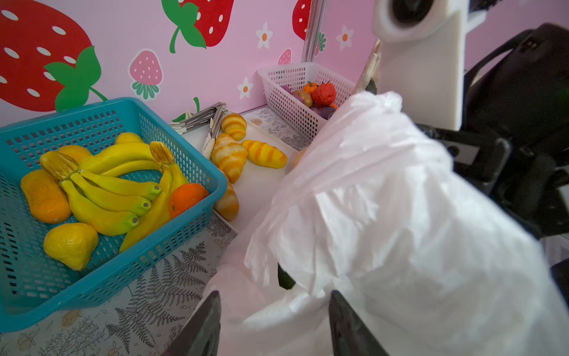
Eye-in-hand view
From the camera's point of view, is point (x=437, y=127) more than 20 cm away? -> no
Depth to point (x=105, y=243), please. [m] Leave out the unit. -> 0.33
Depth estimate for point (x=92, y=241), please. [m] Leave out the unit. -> 0.30
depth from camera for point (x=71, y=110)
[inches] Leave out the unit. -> 15
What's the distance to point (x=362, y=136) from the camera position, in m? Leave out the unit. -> 0.07
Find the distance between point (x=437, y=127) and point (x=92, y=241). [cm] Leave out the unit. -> 44
